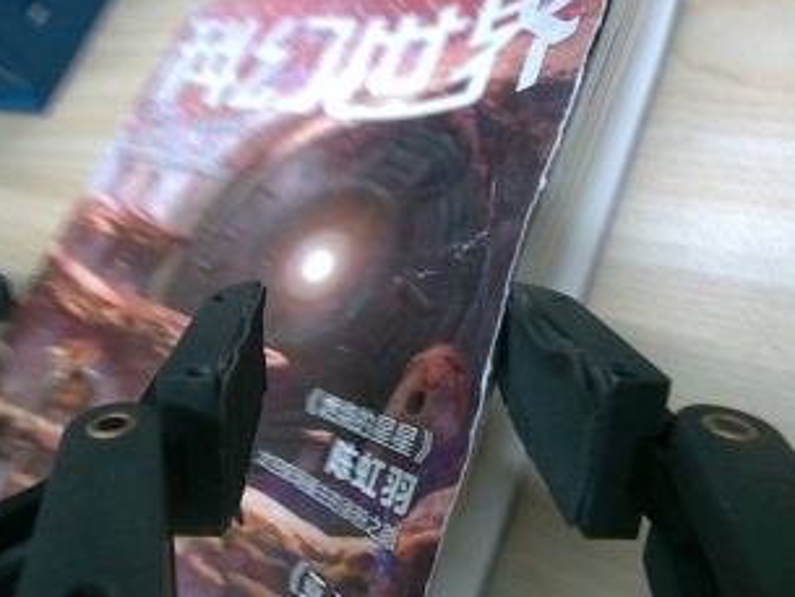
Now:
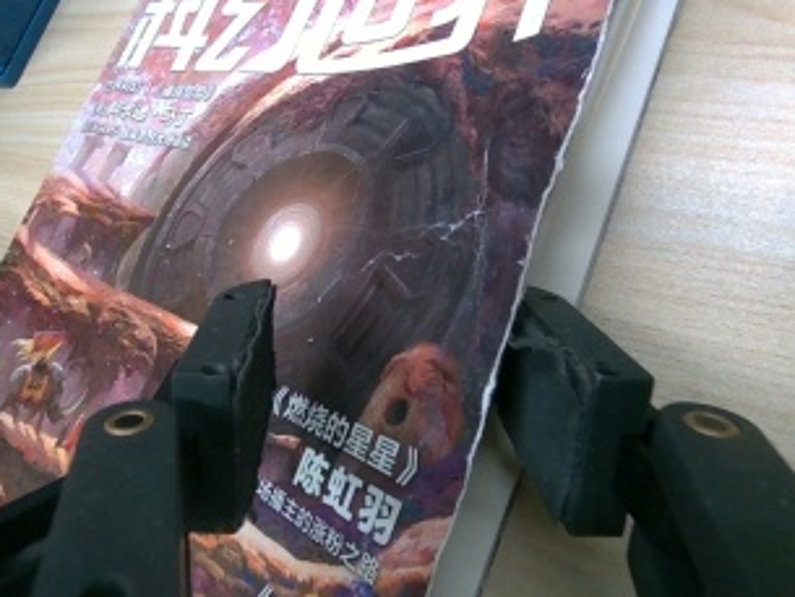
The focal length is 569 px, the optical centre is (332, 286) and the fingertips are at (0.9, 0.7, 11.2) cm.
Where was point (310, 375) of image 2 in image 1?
[341, 377]
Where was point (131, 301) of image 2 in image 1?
[167, 313]
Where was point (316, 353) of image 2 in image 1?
[348, 359]
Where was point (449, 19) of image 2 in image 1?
[465, 77]
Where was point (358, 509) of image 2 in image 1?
[381, 488]
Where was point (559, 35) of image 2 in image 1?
[549, 83]
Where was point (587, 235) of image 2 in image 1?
[585, 260]
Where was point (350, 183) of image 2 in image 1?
[379, 215]
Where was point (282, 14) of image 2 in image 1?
[311, 62]
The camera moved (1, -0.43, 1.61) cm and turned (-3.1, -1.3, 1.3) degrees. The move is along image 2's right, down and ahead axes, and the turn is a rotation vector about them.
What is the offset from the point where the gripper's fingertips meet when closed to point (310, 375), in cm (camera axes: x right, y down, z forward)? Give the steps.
In image 1: (341, 377)
Lens distortion: small
Corrected for the turn = (341, 377) rotated by (3.1, 1.3, -1.3) degrees = (356, 345)
Parallax in x = 356 - 310 = 46 px
Pixels from centre = 356 - 332 = 24 px
Depth = (focal length * move right - pixels from centre * move ahead) / parallax = (569 * 1 - 24 * 1.61) / 46 = (569 - 38.64) / 46 = 530.36 / 46 = 11.5 cm
Right of the camera = (x - centre x) * depth / focal length = (310 - 332) * 11.5 / 569 = -0.4 cm
Down from the camera = (y - centre y) * depth / focal length = (375 - 286) * 11.5 / 569 = 1.8 cm
Offset = (right, down, depth) - fingertips = (-0.4, 1.8, 11.5) - (0.9, 0.7, 11.2) = (-1.3, 1.1, 0.3) cm
Would the fingertips close on that exact spot? maybe
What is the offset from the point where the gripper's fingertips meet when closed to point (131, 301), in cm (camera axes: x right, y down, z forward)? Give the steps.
In image 1: (167, 313)
Lens distortion: small
Corrected for the turn = (167, 313) rotated by (3.1, 1.3, -1.3) degrees = (181, 286)
Parallax in x = 181 - 131 = 50 px
Pixels from centre = 181 - 332 = -151 px
Depth = (focal length * move right - pixels from centre * move ahead) / parallax = (569 * 1 - (-151) * 1.61) / 50 = (569 - (-243.11)) / 50 = 812.11 / 50 = 16.2 cm
Right of the camera = (x - centre x) * depth / focal length = (131 - 332) * 16.2 / 569 = -5.7 cm
Down from the camera = (y - centre y) * depth / focal length = (301 - 286) * 16.2 / 569 = 0.4 cm
Offset = (right, down, depth) - fingertips = (-5.7, 0.4, 16.2) - (0.9, 0.7, 11.2) = (-6.6, -0.3, 5.0) cm
Would the fingertips close on that exact spot? no
